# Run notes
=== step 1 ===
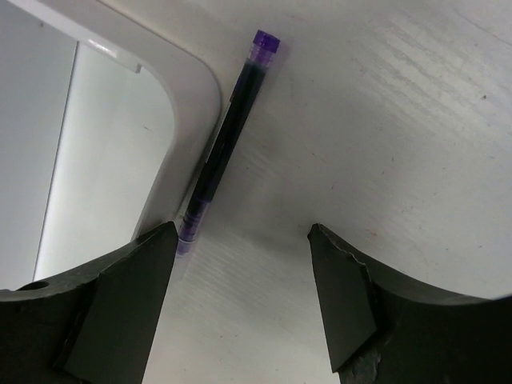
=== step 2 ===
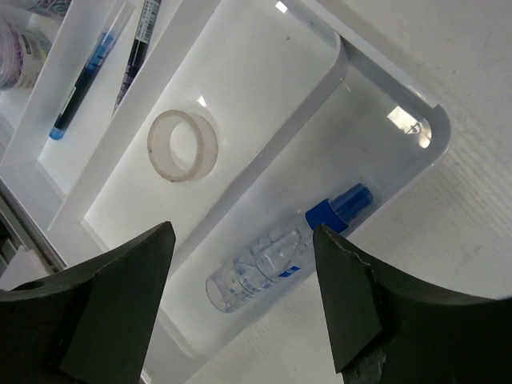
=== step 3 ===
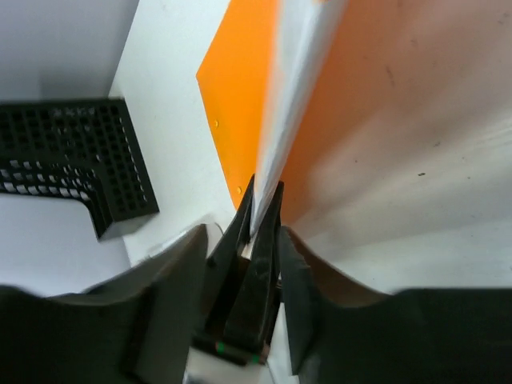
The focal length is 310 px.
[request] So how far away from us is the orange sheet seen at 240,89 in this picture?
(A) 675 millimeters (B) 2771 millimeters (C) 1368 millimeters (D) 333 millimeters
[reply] D
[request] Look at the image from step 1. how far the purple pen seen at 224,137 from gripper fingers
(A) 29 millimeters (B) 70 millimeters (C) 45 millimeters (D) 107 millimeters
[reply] C
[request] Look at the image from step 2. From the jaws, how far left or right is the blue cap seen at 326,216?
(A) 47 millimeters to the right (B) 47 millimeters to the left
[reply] A
